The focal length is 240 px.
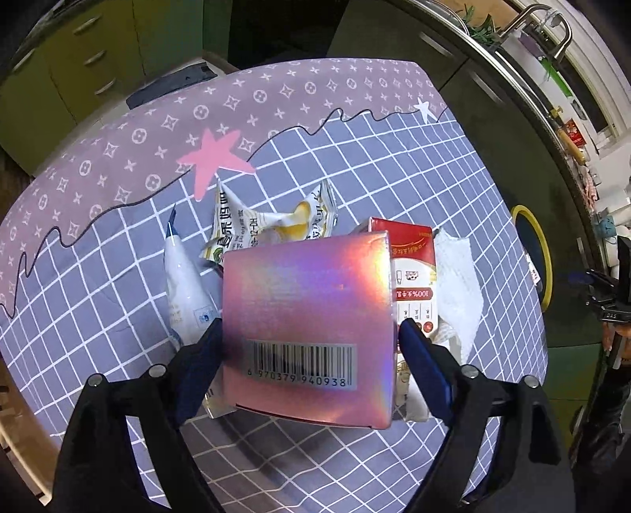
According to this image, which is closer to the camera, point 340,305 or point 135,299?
point 340,305

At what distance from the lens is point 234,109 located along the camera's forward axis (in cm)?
16.1

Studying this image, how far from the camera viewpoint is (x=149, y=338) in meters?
0.125

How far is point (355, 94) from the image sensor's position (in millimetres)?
207

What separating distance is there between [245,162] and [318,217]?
0.257ft

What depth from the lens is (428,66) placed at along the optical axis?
46.8 cm

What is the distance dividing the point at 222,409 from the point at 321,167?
18.6cm

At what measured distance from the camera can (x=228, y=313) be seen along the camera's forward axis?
0.339 feet

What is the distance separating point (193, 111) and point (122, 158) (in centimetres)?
6.6

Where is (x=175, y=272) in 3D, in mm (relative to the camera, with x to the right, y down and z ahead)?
(-74, 8, 115)

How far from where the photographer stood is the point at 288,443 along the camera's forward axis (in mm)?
133

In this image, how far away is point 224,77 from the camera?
16.0 cm

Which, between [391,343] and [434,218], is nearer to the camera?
[391,343]

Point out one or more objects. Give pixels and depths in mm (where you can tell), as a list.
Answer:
- white paper towel (457, 284): 169 mm
- white tube (185, 292): 115 mm
- shiny pink box (308, 320): 89 mm
- sink tap (568, 33)
- yellow-white snack wrapper (272, 225): 126 mm
- red milk carton (414, 276): 147 mm

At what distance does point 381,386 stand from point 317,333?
31 mm

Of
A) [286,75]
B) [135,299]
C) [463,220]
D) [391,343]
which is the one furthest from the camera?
[463,220]

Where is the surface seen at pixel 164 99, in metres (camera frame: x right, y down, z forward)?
(-0.123, -0.132, 0.141)

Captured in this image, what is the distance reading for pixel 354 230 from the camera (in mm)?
166
